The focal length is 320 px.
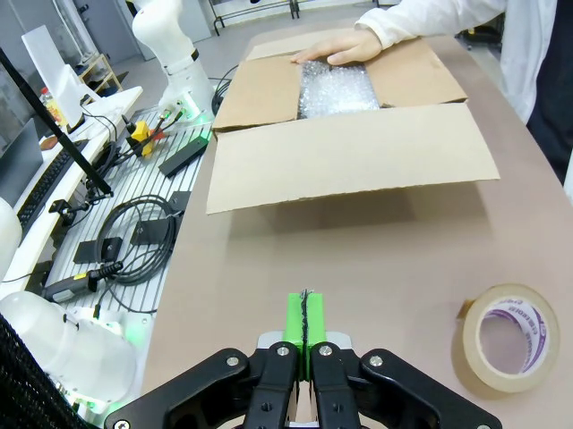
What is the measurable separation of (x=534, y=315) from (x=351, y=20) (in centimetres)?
97.0

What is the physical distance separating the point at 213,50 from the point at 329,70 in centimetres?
341.8

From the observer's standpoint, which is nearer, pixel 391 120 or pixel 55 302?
pixel 391 120

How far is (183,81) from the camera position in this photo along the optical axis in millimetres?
853

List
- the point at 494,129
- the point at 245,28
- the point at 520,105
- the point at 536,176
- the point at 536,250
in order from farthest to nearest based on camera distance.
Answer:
the point at 245,28
the point at 520,105
the point at 494,129
the point at 536,176
the point at 536,250

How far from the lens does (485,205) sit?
38.1cm

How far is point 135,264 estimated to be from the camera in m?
0.655

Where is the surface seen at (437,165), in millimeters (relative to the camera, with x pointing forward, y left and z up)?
(321, -162, 62)

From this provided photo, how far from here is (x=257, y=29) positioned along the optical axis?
3427mm

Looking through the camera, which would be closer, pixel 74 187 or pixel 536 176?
pixel 536 176

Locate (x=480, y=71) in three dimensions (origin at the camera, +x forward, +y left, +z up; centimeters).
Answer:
(56.7, -42.4, 33.5)

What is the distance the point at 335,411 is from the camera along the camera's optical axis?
0.076m

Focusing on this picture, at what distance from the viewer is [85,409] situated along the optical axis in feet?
1.450

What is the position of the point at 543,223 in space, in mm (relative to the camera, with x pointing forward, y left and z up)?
(338, -342, 0)

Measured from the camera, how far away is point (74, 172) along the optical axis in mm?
861

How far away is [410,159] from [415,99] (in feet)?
0.397

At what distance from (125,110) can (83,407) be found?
0.981 meters

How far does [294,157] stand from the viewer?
1.227ft

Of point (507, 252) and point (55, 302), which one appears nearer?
point (507, 252)

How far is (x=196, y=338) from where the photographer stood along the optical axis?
1.201 ft

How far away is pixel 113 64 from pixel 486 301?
17.995ft

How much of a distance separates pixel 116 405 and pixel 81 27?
438.3 cm

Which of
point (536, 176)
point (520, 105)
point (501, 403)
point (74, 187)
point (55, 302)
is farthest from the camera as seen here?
point (74, 187)
